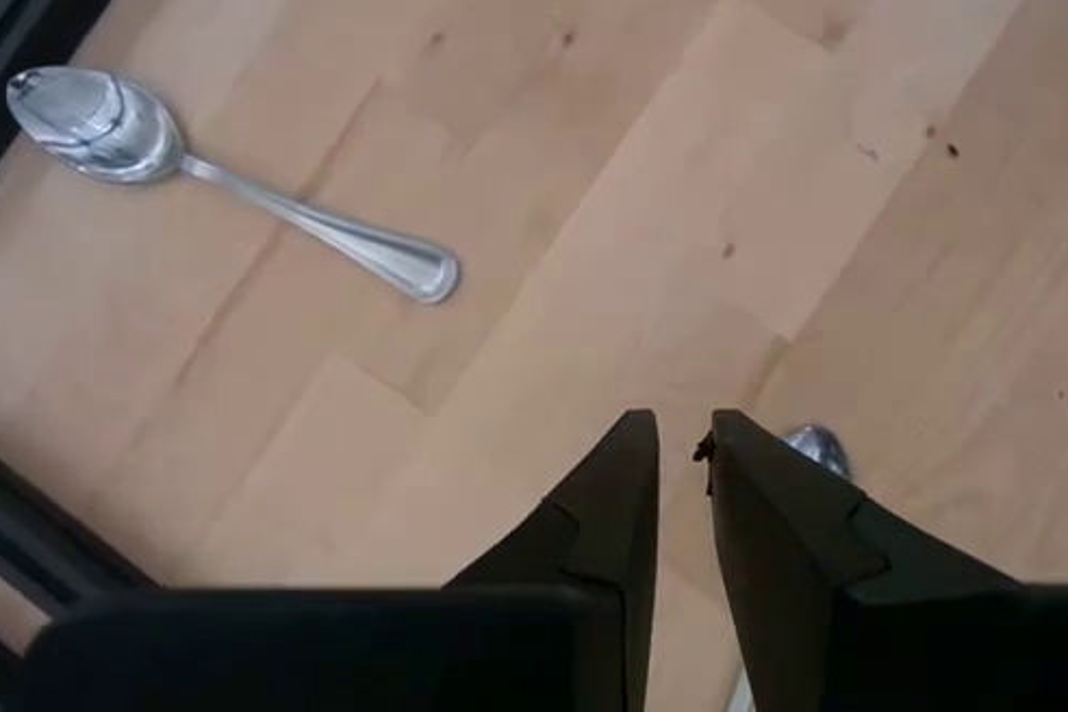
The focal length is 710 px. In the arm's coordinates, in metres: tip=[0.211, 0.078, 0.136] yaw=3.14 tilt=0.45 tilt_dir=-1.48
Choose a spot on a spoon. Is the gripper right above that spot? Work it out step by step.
Spoon: pixel (90, 116)
Where the gripper would land: (668, 421)
Error right in the image ~ -0.210 m
Error up in the image ~ 0.112 m
Image right, in the arm's axes = (cos(yaw), sin(yaw)) = (cos(3.14), sin(3.14)) = (-1.000, 0.002)
Image up, in the arm's axes = (-sin(yaw), cos(yaw)) = (-0.002, -1.000)
Move = error right * image right + error up * image up = -0.210 * (-1.000, 0.002) + 0.112 * (-0.002, -1.000) = (0.210, -0.112) m
Goal = tip + move = (0.211, 0.078) + (0.210, -0.112) = (0.421, -0.034) m
Distance to move = sqrt(0.210**2 + (-0.112)**2) = 0.238 m
Lined up (within 0.02 m)? 0.238 >= 0.02, so no
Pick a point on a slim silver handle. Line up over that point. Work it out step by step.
Slim silver handle: pixel (393, 255)
Where the gripper would land: (668, 421)
Error right in the image ~ -0.103 m
Error up in the image ~ 0.063 m
Image right, in the arm's axes = (cos(yaw), sin(yaw)) = (cos(3.14), sin(3.14)) = (-1.000, 0.002)
Image up, in the arm's axes = (-sin(yaw), cos(yaw)) = (-0.002, -1.000)
Move = error right * image right + error up * image up = -0.103 * (-1.000, 0.002) + 0.063 * (-0.002, -1.000) = (0.103, -0.063) m
Goal = tip + move = (0.211, 0.078) + (0.103, -0.063) = (0.314, 0.015) m
Distance to move = sqrt(0.103**2 + (-0.063)**2) = 0.121 m
Lined up before the move (within 0.02 m)? 0.121 >= 0.02, so no
